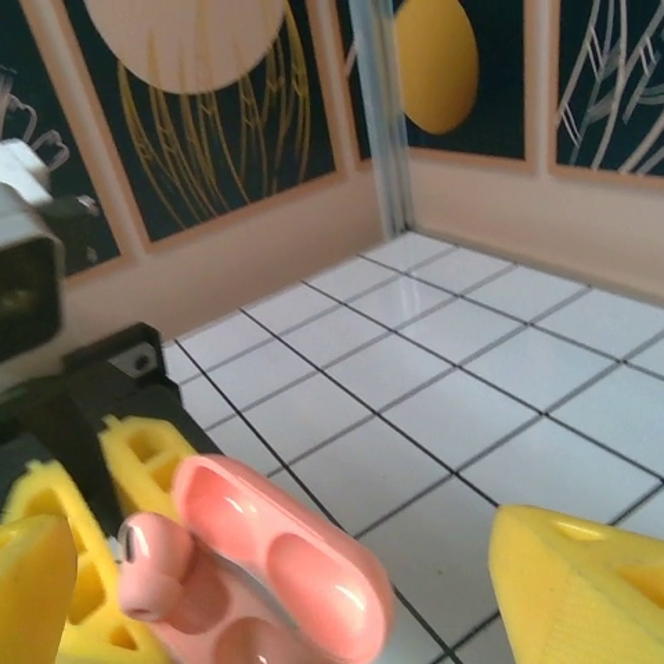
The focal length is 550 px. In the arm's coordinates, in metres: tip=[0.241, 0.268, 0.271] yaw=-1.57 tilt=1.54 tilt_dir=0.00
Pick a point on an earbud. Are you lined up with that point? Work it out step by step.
Earbud: pixel (158, 549)
Going straight down, the gripper lands at: (303, 621)
Offset right in the image ≈ -0.029 m
Offset up in the image ≈ 0.015 m
Image right, in the arm's axes = (cos(yaw), sin(yaw)) = (cos(-1.57), sin(-1.57)) = (0.001, -1.000)
Image up, in the arm's axes = (-sin(yaw), cos(yaw)) = (1.000, 0.001)
Move = offset right × image right + offset up × image up = -0.029 × (0.001, -1.000) + 0.015 × (1.000, 0.001) = (0.015, 0.029) m
New position = tip + move = (0.241, 0.268) + (0.015, 0.029) = (0.256, 0.297) m
Distance to move = √(0.015² + 0.029²) = 0.033 m
Lined up (within 0.02 m)? 0.033 ≥ 0.02, so no
